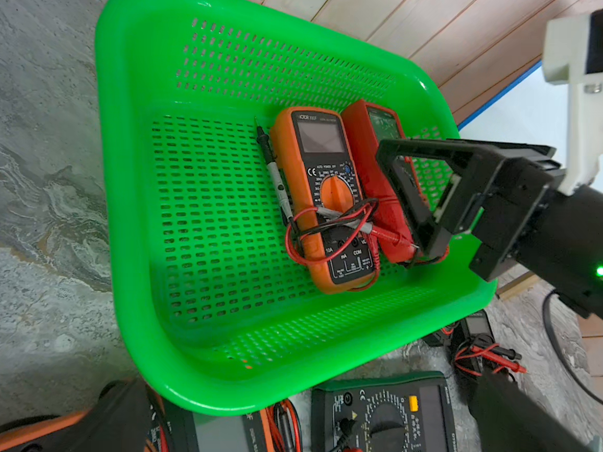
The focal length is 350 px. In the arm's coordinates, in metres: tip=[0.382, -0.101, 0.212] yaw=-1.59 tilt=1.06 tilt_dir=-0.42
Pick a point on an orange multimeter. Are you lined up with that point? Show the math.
Orange multimeter: at (320, 192)
Where the gripper would land if lowered vertically: (190, 385)
Error right in the image ~ 0.111 m
Error up in the image ~ 0.147 m
Image right, in the arm's axes = (cos(yaw), sin(yaw)) = (cos(-1.59), sin(-1.59)) = (-0.019, -1.000)
Image up, in the arm's axes = (-sin(yaw), cos(yaw)) = (1.000, -0.019)
Move = error right * image right + error up * image up = 0.111 * (-0.019, -1.000) + 0.147 * (1.000, -0.019) = (0.145, -0.114) m
New position = tip + move = (0.382, -0.101) + (0.145, -0.114) = (0.527, -0.215) m
Length of the move = sqrt(0.145**2 + (-0.114)**2) = 0.184 m
Lined up (within 0.02 m)? 0.184 >= 0.02, so no
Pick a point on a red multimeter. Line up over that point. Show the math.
Red multimeter: at (368, 131)
Where the gripper would land if lowered vertically: (190, 385)
Error right in the image ~ 0.166 m
Error up in the image ~ 0.224 m
Image right, in the arm's axes = (cos(yaw), sin(yaw)) = (cos(-1.59), sin(-1.59)) = (-0.019, -1.000)
Image up, in the arm's axes = (-sin(yaw), cos(yaw)) = (1.000, -0.019)
Move = error right * image right + error up * image up = 0.166 * (-0.019, -1.000) + 0.224 * (1.000, -0.019) = (0.221, -0.170) m
New position = tip + move = (0.382, -0.101) + (0.221, -0.170) = (0.603, -0.271) m
Length of the move = sqrt(0.221**2 + (-0.170)**2) = 0.279 m
Lined up before the move (within 0.02 m)? 0.279 >= 0.02, so no
